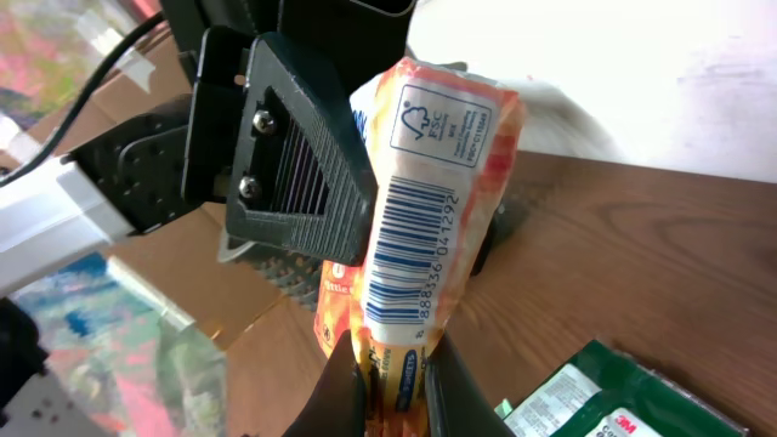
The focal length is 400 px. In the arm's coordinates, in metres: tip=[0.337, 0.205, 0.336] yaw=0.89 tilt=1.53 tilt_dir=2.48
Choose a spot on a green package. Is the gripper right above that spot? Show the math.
Green package: pixel (605, 398)
Going straight down, the gripper lands: below the picture
Offset right in the picture ≈ 0.037 m
Offset up in the picture ≈ 0.167 m
Picture right, in the arm's axes = (cos(yaw), sin(yaw)) = (cos(0.89), sin(0.89)) = (0.629, 0.777)
Picture up, in the arm's axes = (-sin(yaw), cos(yaw)) = (-0.777, 0.629)
Move = offset right · picture right + offset up · picture up = 0.037 · (0.629, 0.777) + 0.167 · (-0.777, 0.629) = (-0.106, 0.134) m
Goal = tip + move = (0.337, 0.205) + (-0.106, 0.134) = (0.231, 0.339) m
Length of the move = √((-0.106)² + 0.134²) = 0.171 m
Lined up (within 0.02 m)? 0.171 ≥ 0.02, so no
